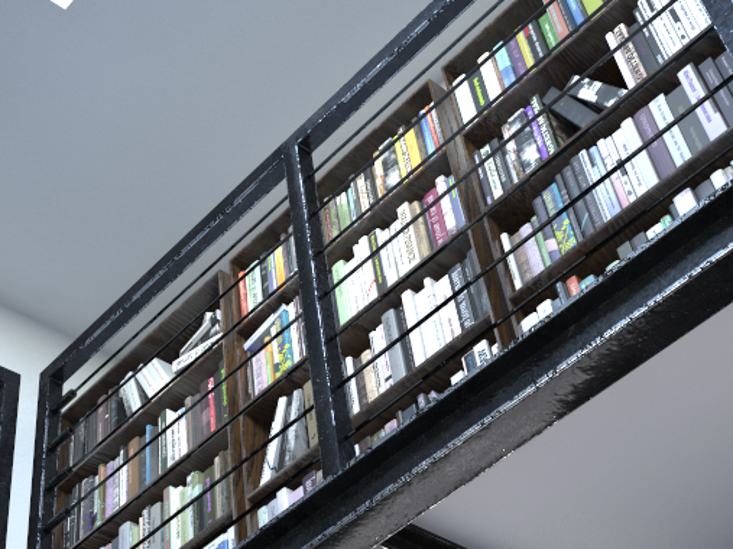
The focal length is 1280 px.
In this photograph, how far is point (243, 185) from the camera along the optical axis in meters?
2.56

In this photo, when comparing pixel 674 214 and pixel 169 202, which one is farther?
pixel 169 202

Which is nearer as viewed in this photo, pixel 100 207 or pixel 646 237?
pixel 646 237

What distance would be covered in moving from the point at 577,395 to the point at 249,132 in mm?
2451

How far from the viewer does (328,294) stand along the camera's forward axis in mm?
2208

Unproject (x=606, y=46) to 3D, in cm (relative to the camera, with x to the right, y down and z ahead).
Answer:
(57, -55, 308)

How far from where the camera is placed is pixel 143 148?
13.1 feet

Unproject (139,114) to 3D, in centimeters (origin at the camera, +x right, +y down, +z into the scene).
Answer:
(-69, -49, 389)

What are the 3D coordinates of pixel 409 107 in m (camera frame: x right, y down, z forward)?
(0.12, -0.46, 3.50)

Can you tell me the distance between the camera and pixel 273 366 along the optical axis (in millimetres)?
3464

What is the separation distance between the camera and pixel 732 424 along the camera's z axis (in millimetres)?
1920

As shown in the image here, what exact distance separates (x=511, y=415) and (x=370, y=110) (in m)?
2.39

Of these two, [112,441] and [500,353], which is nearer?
[500,353]

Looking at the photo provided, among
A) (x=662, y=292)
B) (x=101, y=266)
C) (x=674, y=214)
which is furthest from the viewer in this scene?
(x=101, y=266)

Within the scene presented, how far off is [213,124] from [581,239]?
1.55 metres

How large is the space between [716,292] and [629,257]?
12 centimetres

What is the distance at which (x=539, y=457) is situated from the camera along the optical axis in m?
1.92

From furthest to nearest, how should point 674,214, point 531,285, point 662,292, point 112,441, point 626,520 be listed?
point 112,441, point 531,285, point 674,214, point 626,520, point 662,292

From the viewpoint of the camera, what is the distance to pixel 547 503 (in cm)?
201

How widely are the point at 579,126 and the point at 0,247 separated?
2.12 metres

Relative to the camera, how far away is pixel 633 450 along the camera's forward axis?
6.35 ft

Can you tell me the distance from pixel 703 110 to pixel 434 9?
2.24 ft

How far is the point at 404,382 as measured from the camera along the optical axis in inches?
117
